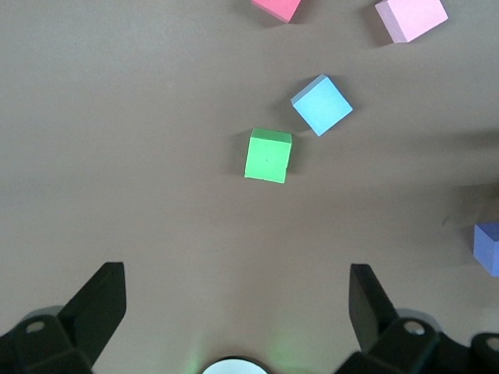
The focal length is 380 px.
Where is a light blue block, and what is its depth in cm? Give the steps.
Location: (320, 102)
Edges: (306, 86), (336, 123)
Size in pixels = √((336 - 306)² + (123 - 86)²) = 48 px
Physical size ≈ 6.6 cm
Depth = focal length × physical size / size in pixels = 380 × 6.6 / 48 = 52.2 cm
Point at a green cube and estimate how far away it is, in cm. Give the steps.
Location: (270, 147)
Edges: (248, 152), (288, 158)
Size in pixels = √((288 - 248)² + (158 - 152)²) = 40 px
Physical size ≈ 5.8 cm
Depth = focal length × physical size / size in pixels = 380 × 5.8 / 40 = 55.1 cm
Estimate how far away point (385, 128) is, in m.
0.595
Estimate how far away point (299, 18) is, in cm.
55.9
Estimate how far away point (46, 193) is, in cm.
64.0
